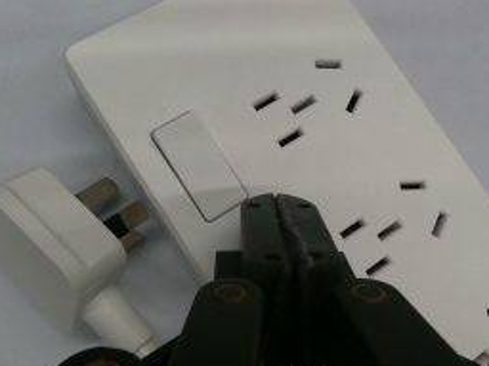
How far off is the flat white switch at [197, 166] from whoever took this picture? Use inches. About 4.5 inches.
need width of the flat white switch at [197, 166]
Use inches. About 0.6 inches.
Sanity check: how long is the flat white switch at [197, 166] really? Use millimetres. About 30 millimetres.
